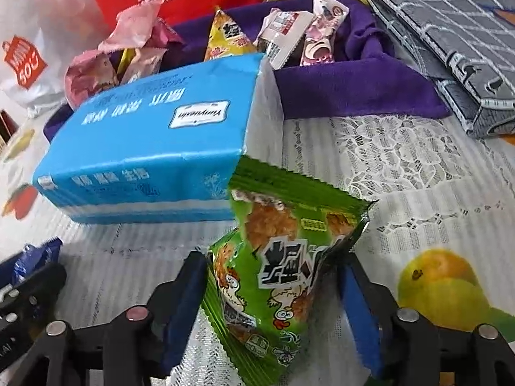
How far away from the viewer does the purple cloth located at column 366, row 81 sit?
6.7 in
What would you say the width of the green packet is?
1.6 in
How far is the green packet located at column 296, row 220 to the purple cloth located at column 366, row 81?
4.7 in
